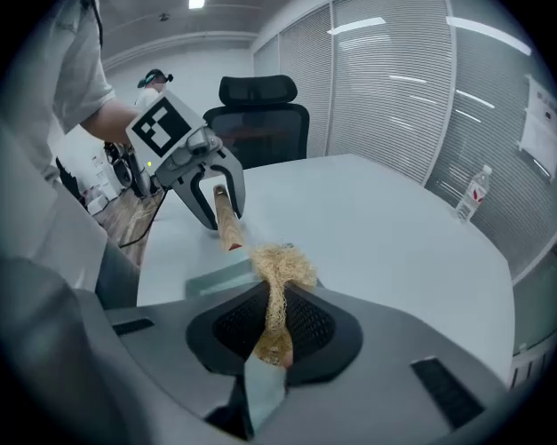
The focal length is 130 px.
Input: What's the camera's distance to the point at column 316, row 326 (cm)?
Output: 6.2
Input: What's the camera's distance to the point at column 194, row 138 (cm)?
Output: 12.9
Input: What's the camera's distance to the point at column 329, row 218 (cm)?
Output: 28.6
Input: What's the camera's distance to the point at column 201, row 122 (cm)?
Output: 12.4
